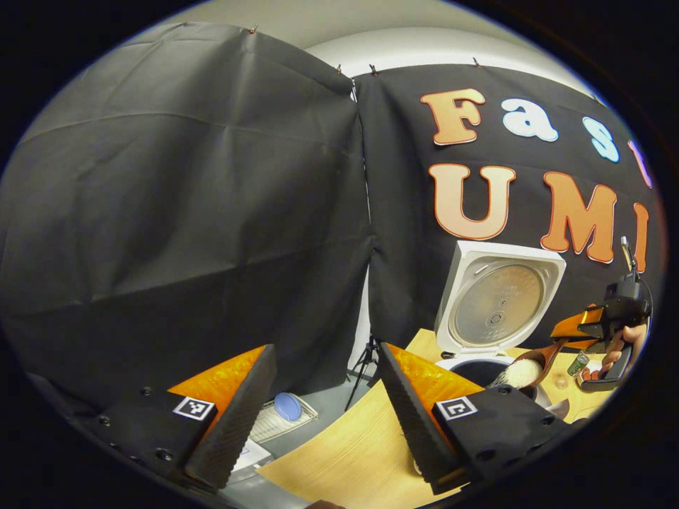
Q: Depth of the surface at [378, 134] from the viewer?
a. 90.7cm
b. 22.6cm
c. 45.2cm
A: a. 90.7cm
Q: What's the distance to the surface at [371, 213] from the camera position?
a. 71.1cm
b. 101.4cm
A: b. 101.4cm
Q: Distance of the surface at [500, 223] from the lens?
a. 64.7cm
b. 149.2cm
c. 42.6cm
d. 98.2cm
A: a. 64.7cm
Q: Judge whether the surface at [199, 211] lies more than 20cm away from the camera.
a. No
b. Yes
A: b. Yes
